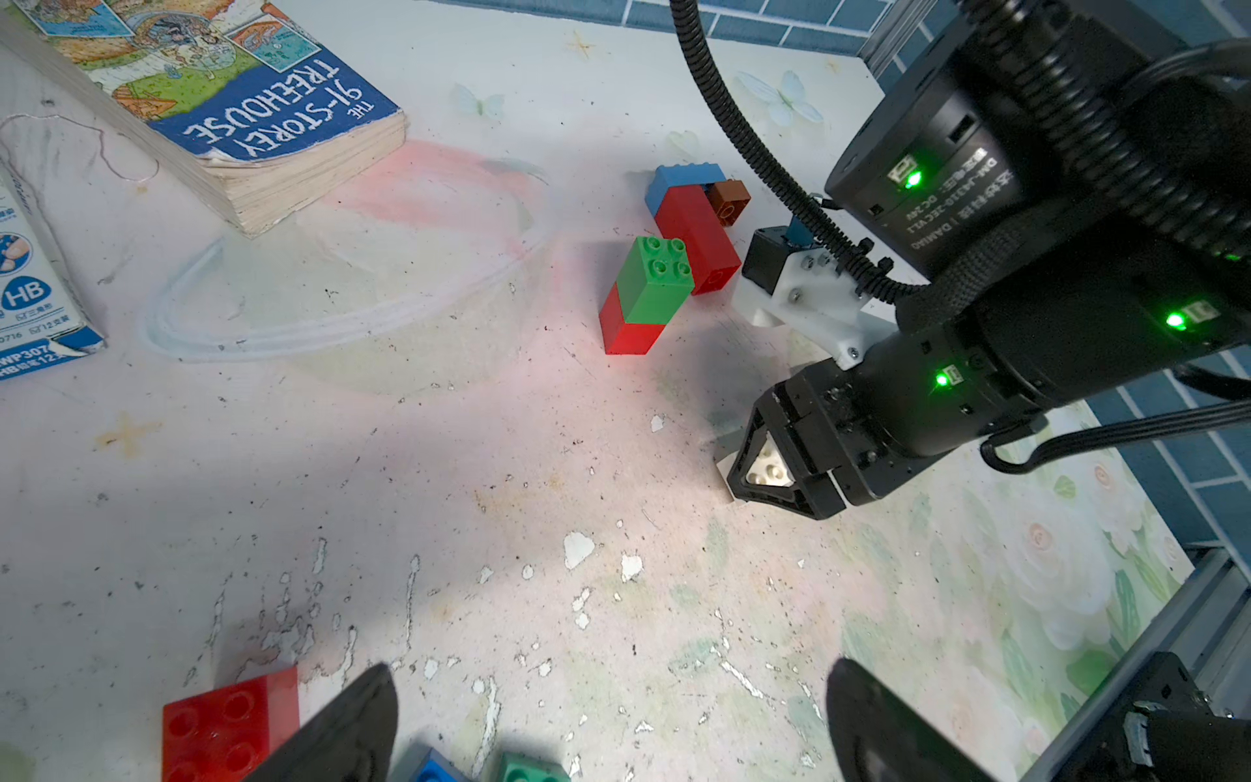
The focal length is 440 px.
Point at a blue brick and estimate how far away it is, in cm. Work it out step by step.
Pixel: (705, 172)
Opposite edges: (645, 197), (711, 163)
Span in pixels = √((711 − 645)² + (197 − 163)²) = 74 px
Actual span ≈ 6.3 cm
Depth = focal length × actual span ÷ span in pixels = 440 × 6.3 ÷ 74 = 37.5 cm
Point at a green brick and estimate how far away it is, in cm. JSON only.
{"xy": [653, 281], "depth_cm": 25.5}
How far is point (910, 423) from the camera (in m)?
0.195
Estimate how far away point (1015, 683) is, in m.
0.333
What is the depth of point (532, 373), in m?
0.293
